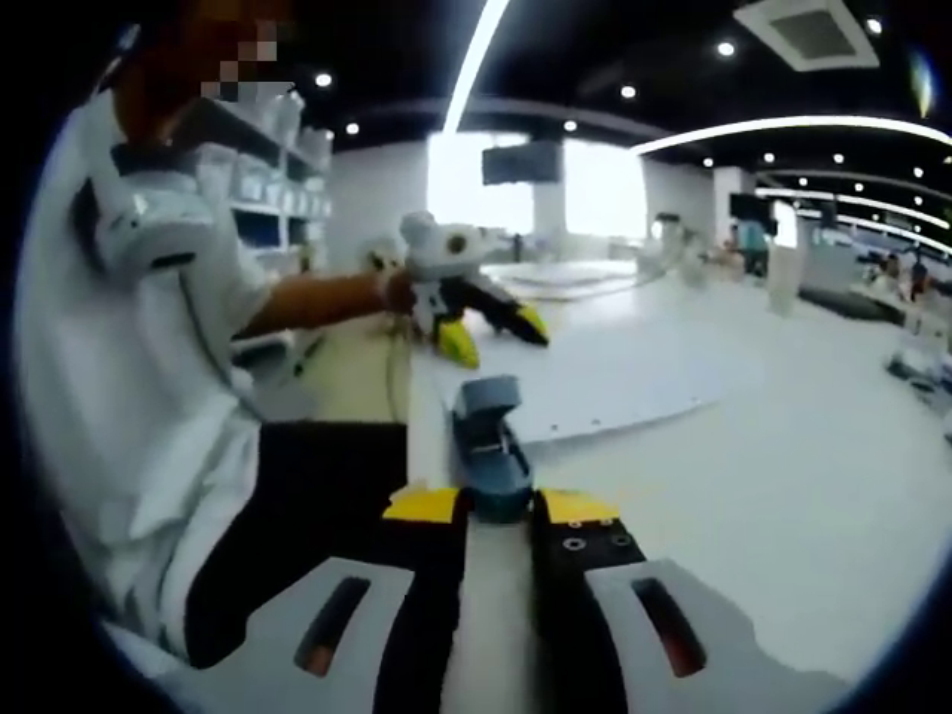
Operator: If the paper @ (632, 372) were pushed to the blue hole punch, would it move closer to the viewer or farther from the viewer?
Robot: closer
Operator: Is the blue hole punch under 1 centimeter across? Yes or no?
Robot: No.
